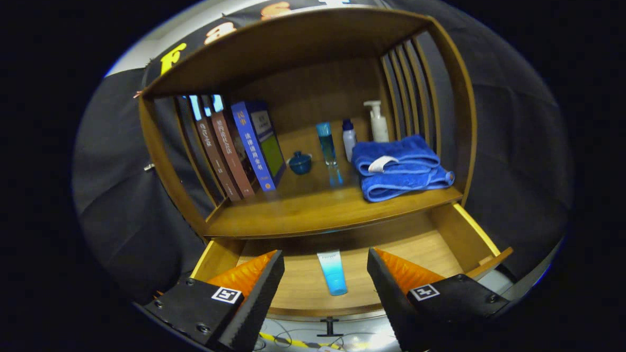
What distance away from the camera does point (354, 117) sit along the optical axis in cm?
51.6

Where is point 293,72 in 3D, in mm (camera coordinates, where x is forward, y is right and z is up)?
(455, -67, 375)

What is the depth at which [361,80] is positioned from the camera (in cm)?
45.5

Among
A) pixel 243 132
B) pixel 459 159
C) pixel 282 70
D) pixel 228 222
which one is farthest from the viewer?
pixel 282 70

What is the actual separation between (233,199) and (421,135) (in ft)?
1.709

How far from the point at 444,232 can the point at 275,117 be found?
1.927 feet

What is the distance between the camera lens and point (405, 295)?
2.35 inches

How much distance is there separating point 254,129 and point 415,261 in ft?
1.575

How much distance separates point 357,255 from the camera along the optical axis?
1.001 ft

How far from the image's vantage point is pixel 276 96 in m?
0.496

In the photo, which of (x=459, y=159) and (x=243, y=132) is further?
(x=243, y=132)

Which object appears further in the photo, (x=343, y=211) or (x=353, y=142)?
(x=353, y=142)

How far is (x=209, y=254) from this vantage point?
0.283 m

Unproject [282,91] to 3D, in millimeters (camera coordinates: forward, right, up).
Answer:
(487, -101, 308)

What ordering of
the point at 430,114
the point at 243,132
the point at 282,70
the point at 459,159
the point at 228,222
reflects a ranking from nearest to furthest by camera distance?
the point at 459,159 < the point at 430,114 < the point at 228,222 < the point at 243,132 < the point at 282,70

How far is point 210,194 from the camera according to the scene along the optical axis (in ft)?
1.223

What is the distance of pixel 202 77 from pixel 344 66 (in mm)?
410

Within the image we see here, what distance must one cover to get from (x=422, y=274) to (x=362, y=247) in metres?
0.264

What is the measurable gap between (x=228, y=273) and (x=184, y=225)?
135.7cm

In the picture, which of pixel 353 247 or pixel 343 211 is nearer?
pixel 343 211

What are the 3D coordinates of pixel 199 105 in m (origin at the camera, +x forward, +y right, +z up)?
(0.360, -0.312, 0.220)

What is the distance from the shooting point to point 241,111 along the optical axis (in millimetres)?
360

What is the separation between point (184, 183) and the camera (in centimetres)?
102.3
